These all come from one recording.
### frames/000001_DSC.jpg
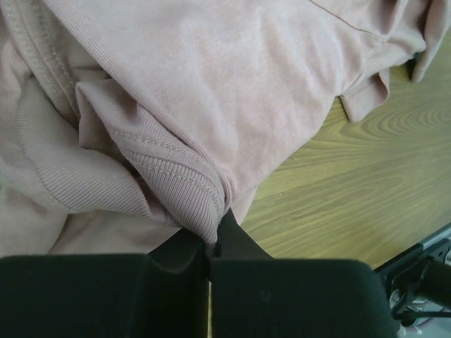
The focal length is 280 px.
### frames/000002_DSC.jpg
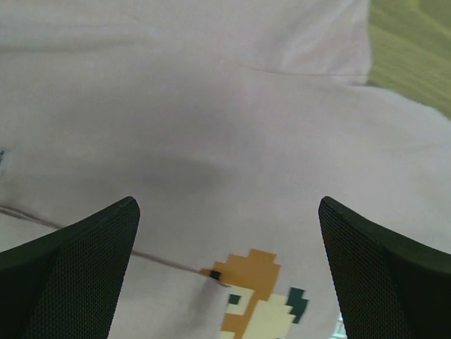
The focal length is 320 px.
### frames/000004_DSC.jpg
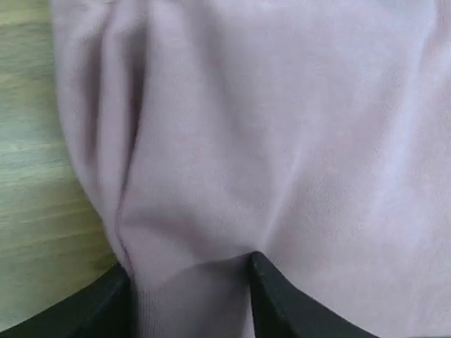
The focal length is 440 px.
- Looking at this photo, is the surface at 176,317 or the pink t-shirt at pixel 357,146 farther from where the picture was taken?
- the pink t-shirt at pixel 357,146
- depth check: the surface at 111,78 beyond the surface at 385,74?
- no
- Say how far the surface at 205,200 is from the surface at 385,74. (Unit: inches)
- 3.1 in
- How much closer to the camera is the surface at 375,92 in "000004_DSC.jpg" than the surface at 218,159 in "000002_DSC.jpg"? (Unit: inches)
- 1.4 in
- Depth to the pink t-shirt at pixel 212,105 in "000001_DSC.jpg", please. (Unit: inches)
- 5.5 in
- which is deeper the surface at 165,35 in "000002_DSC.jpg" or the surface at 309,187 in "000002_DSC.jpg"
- the surface at 309,187 in "000002_DSC.jpg"
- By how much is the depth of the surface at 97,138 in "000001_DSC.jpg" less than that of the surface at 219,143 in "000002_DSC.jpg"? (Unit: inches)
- 2.5 in
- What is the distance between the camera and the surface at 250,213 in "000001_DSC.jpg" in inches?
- 8.7 in
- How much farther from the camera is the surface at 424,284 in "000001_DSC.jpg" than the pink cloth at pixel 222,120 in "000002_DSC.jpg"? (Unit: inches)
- 8.6 in
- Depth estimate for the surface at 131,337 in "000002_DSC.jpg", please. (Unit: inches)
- 7.8 in
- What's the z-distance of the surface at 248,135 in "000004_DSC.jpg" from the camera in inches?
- 5.5 in
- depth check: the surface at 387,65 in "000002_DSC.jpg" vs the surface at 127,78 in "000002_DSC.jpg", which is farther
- the surface at 387,65 in "000002_DSC.jpg"
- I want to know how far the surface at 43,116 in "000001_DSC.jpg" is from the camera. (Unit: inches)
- 4.7 in
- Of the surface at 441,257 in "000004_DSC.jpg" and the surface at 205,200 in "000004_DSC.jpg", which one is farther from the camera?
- the surface at 441,257 in "000004_DSC.jpg"
